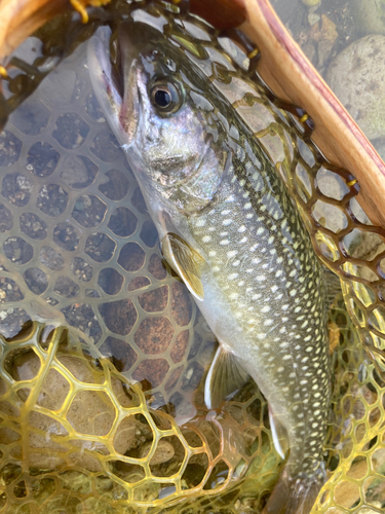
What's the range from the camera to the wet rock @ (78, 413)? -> 0.236 metres
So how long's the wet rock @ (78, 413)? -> 0.105 metres
